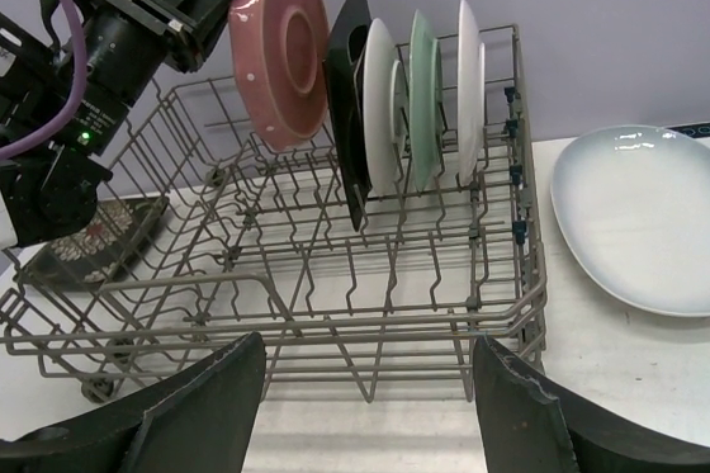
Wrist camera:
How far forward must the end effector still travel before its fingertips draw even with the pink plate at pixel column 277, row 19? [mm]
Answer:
375 millimeters
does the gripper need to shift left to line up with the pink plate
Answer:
yes
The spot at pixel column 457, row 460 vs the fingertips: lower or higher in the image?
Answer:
lower
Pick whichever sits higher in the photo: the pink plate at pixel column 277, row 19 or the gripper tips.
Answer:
the pink plate at pixel column 277, row 19
